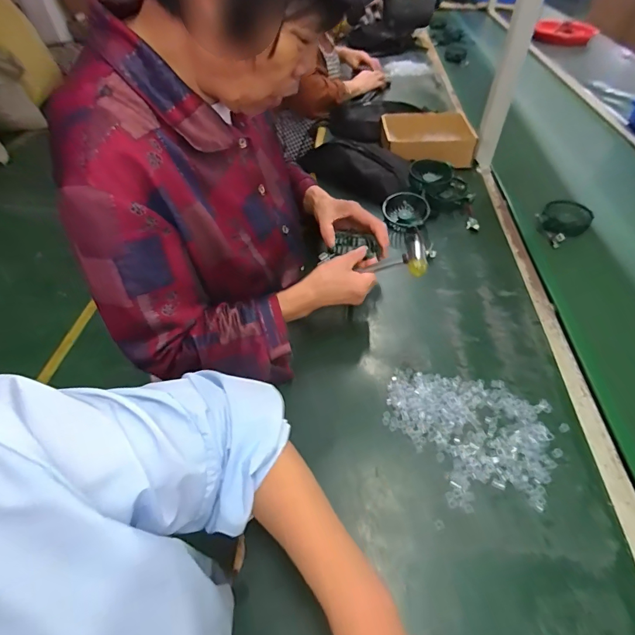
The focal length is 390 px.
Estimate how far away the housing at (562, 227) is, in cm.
77.6
